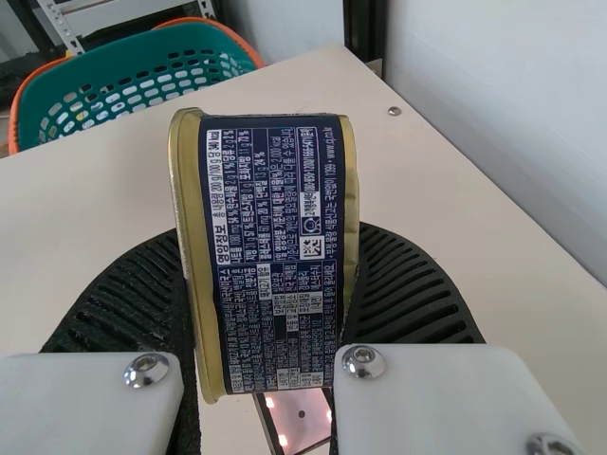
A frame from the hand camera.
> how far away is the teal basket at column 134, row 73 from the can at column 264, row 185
I'd say 72.7 cm.
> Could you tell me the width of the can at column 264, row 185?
Probably around 4.6 cm.
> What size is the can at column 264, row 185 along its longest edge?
Probably 7.7 cm.
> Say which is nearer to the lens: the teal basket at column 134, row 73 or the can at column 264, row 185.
Should be the can.
